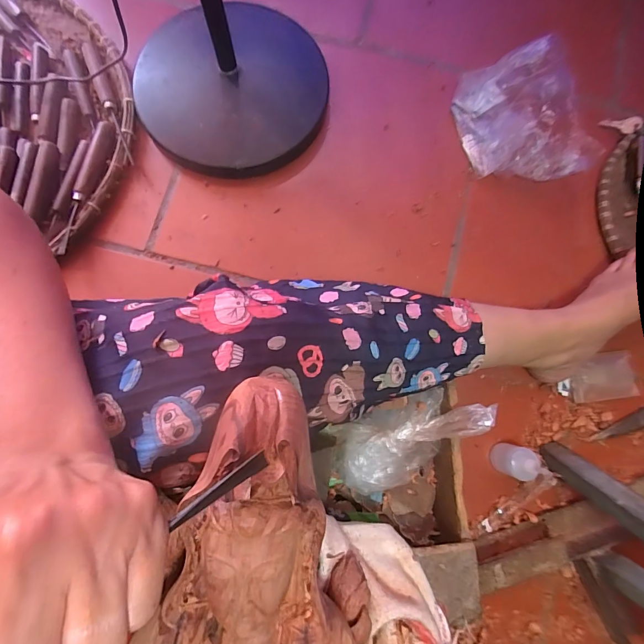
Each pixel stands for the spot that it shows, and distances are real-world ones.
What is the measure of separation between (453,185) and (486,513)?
0.432 m

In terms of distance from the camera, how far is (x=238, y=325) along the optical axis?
22.0 cm

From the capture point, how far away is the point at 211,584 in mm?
185

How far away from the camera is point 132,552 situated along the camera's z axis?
5.00 inches

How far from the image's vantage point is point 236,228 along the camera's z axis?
1.689 ft

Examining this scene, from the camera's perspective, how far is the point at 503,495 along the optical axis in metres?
0.450

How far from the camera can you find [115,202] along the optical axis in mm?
507

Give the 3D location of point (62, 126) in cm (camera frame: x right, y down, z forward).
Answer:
(-34.8, -26.3, 50.0)

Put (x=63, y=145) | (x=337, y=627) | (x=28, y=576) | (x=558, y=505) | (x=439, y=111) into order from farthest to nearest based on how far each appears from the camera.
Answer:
(x=439, y=111), (x=63, y=145), (x=558, y=505), (x=337, y=627), (x=28, y=576)

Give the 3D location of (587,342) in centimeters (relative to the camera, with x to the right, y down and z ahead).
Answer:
(29.2, 2.3, 41.0)

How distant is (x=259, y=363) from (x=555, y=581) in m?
0.472

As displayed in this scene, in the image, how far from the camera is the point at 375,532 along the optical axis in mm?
324

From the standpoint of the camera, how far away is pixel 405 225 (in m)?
0.517

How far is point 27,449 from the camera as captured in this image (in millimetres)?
164

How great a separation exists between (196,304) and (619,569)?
475 millimetres

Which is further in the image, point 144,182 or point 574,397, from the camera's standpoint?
point 144,182

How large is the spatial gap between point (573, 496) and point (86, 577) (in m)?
0.517

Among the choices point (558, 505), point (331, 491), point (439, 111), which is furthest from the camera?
point (439, 111)

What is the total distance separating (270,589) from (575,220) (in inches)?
22.41

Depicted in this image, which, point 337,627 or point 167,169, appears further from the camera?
point 167,169

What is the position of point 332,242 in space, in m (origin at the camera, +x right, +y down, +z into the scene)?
(0.014, -0.110, 0.514)

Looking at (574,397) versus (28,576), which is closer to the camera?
(28,576)

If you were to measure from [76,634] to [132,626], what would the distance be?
0.018 metres
